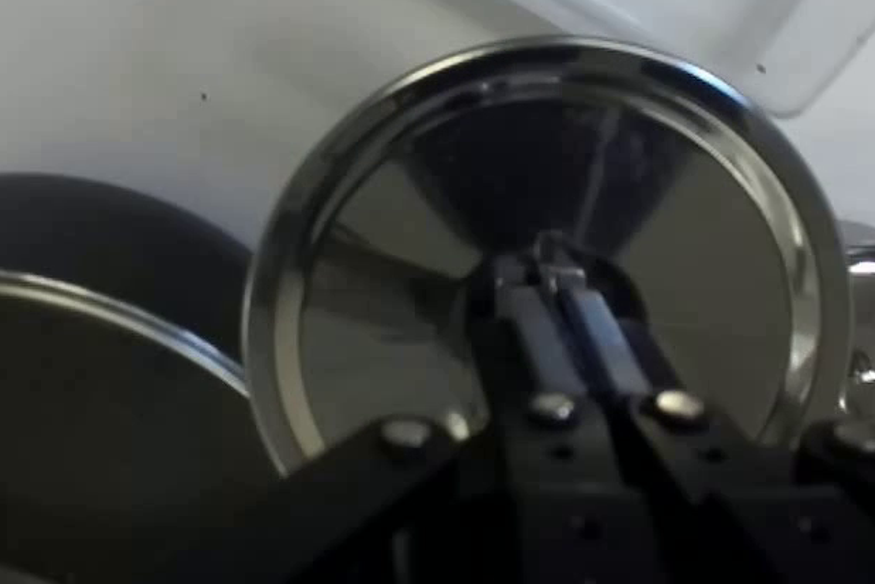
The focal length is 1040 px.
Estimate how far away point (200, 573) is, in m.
0.097
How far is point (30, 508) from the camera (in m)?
0.431
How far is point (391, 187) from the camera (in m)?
0.189
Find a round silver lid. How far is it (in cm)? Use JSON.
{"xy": [568, 139], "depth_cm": 18.7}
